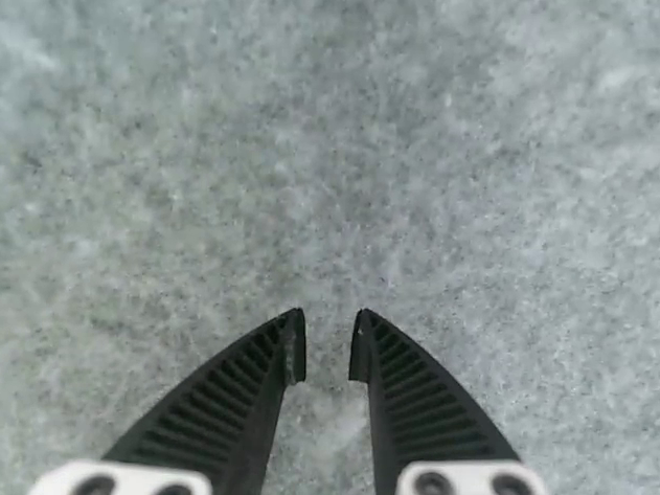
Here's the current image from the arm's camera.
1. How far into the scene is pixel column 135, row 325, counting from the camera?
12.6 cm
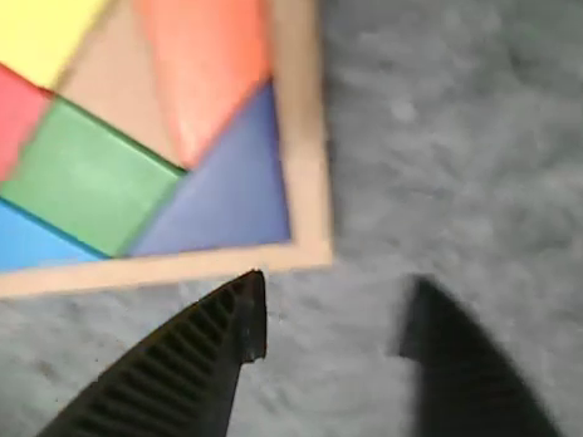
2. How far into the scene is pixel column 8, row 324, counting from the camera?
19.7 cm
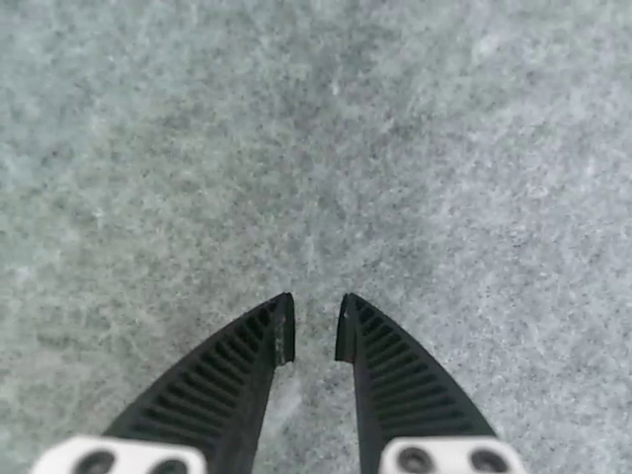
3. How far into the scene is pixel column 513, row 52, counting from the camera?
12.7 cm
